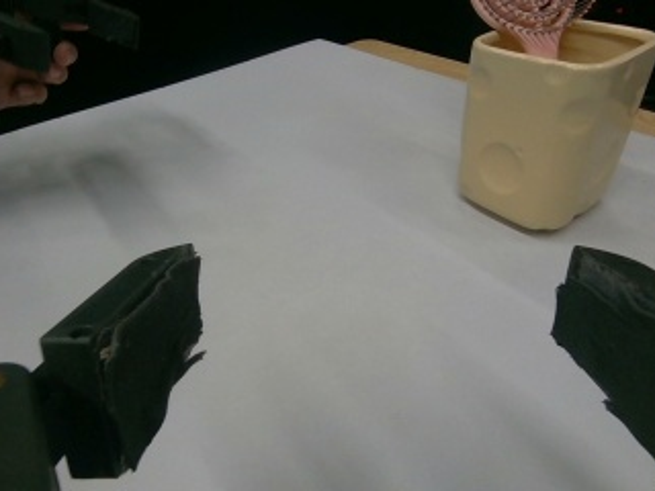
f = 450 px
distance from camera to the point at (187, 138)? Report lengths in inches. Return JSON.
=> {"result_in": 17.2}
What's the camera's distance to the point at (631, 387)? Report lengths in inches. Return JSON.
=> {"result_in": 2.8}
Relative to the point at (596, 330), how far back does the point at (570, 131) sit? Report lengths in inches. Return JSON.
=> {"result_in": 6.1}
